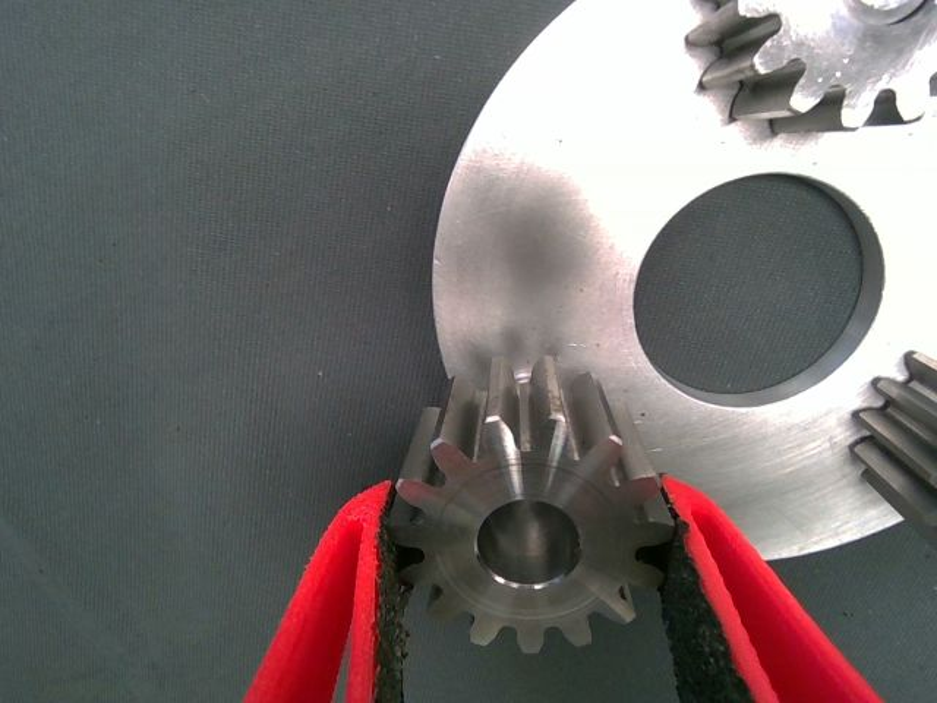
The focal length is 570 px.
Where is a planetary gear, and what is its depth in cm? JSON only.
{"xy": [529, 486], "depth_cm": 8.2}
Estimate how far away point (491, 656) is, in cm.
16.6
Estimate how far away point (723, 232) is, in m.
0.116
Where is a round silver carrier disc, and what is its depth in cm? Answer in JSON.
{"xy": [596, 138], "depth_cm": 10.5}
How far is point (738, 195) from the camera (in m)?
0.113
